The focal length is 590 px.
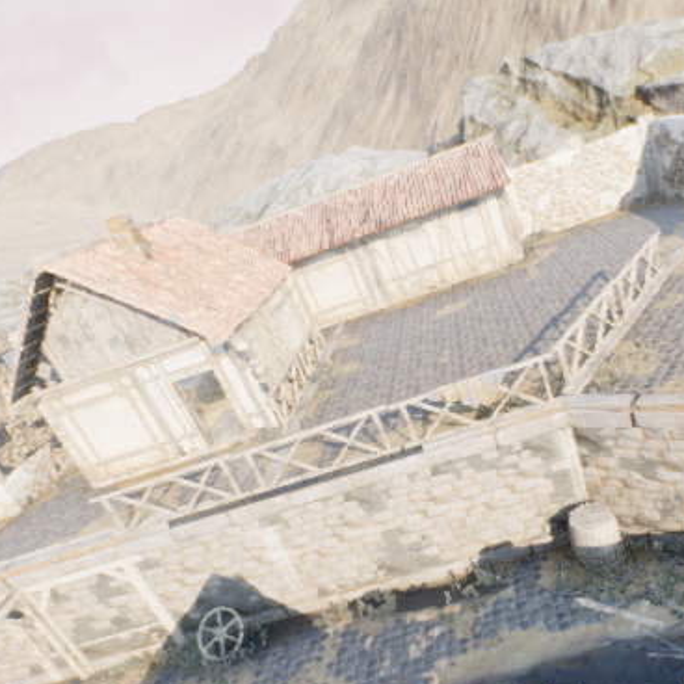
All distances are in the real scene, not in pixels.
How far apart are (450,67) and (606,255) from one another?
151 ft

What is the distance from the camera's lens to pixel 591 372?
1217 cm

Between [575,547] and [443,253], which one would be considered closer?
[575,547]

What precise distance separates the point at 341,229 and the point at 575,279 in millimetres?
9330

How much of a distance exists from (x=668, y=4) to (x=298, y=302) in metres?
36.4

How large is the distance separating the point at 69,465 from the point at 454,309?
545 inches

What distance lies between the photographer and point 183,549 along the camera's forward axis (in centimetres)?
1381

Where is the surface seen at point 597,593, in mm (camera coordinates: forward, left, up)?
(10480, -4979, -4900)

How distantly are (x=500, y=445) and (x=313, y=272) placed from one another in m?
14.3

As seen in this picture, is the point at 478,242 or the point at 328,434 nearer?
the point at 328,434

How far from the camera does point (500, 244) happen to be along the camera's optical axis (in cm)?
2293

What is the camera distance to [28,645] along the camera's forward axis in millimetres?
15301

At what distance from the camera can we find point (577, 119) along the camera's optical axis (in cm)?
2778

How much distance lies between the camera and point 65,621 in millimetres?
15037

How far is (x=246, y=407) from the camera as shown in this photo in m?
16.4

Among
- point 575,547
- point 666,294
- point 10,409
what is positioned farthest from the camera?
point 10,409

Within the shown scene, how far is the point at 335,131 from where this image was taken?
82.1m

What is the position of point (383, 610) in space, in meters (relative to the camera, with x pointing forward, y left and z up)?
(12.62, -0.95, -5.98)

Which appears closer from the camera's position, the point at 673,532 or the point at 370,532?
the point at 673,532

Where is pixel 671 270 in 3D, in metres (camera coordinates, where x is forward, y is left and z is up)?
(15.85, -9.33, 2.03)

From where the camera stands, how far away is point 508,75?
32.5 meters

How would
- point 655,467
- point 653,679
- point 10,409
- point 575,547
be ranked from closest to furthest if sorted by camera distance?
1. point 653,679
2. point 655,467
3. point 575,547
4. point 10,409

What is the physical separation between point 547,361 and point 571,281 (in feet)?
19.2
